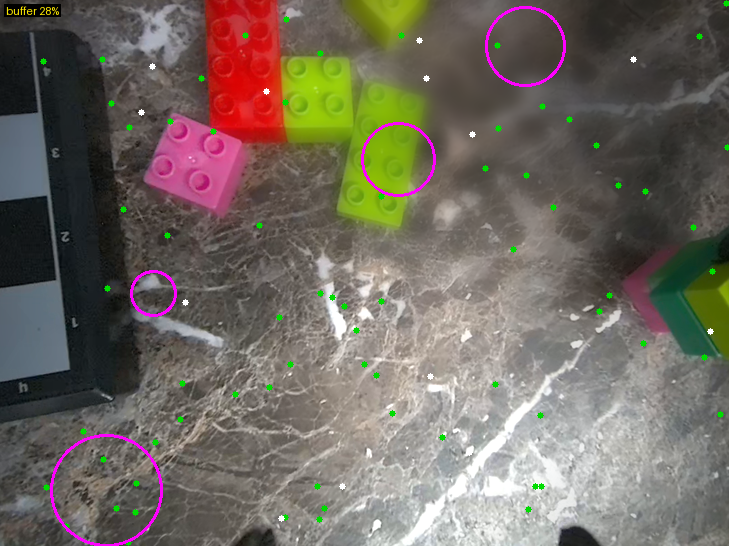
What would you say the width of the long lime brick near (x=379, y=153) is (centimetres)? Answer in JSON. {"result_cm": 3.1}
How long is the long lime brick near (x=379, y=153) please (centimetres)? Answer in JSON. {"result_cm": 6.4}
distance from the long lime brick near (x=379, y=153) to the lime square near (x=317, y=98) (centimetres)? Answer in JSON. {"result_cm": 3.7}
